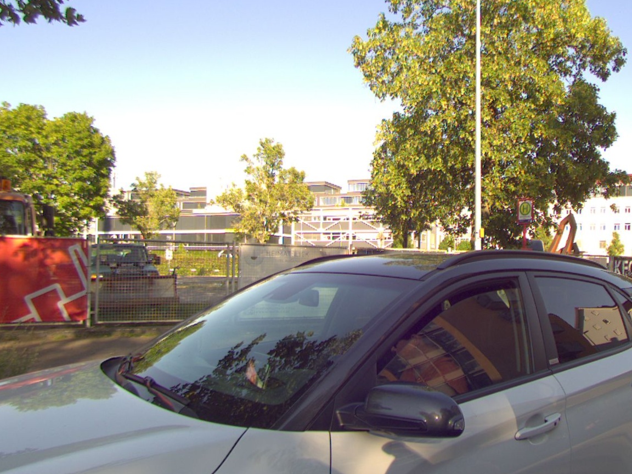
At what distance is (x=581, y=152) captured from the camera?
16.4 m

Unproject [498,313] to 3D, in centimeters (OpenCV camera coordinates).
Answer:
(120, 49, 349)

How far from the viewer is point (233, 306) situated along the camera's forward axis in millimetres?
2574

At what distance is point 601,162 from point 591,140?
168 cm

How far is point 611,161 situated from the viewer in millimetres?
16237

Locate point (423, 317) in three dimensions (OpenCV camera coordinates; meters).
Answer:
(0.74, 0.53, 3.65)

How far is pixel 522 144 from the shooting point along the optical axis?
18114 mm

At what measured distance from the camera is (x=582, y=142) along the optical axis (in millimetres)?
15844

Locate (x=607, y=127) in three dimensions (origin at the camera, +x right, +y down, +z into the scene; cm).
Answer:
(824, -296, 1494)

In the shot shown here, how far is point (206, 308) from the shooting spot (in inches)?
109

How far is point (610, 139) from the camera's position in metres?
14.8

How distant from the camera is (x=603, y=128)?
14.9 metres

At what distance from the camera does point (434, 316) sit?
12.1 ft
